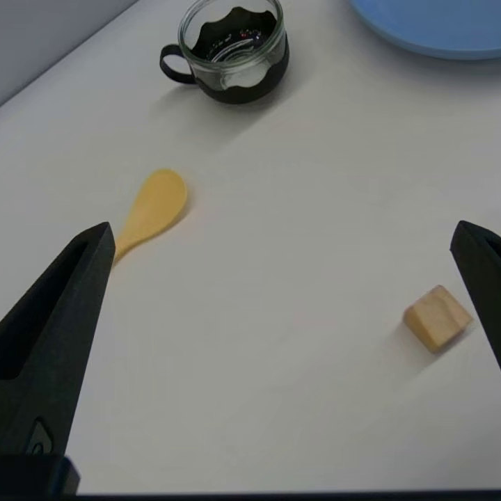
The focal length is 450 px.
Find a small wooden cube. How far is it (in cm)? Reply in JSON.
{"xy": [438, 319], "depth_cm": 23.7}
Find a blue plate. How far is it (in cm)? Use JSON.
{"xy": [441, 28], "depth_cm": 32.2}
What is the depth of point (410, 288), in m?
0.270
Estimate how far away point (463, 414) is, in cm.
24.1
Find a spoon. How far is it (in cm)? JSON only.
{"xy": [160, 200], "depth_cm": 32.7}
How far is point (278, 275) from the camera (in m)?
0.294
